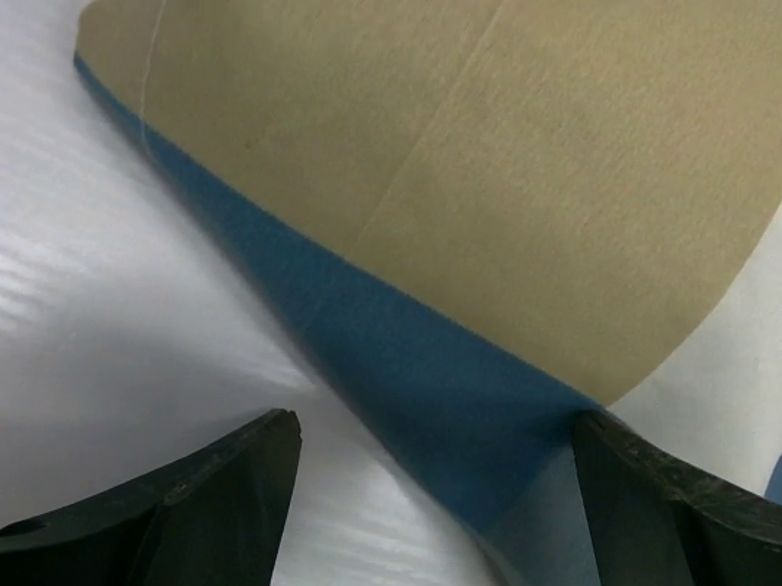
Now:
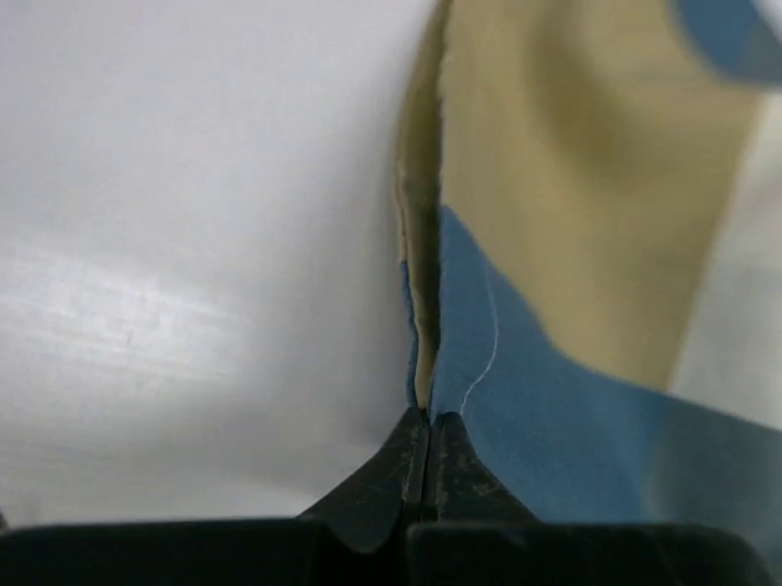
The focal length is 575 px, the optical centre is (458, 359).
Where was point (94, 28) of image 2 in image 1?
out of view
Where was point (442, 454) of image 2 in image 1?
on the gripper
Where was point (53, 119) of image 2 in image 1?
out of view
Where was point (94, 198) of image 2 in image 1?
out of view
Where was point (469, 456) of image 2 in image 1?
on the gripper
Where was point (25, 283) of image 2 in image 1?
out of view
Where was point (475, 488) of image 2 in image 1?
on the gripper
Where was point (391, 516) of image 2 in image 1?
on the gripper
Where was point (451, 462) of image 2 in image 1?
on the gripper
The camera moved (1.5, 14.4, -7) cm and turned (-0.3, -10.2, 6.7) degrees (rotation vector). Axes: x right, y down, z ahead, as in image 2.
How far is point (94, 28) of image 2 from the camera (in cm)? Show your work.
Same point in image 1: out of view, so can't triangulate
Estimated depth ~ 18.9 cm
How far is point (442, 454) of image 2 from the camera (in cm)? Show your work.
Same point in image 1: it moves with the camera, so can't triangulate
Estimated depth ~ 11.0 cm
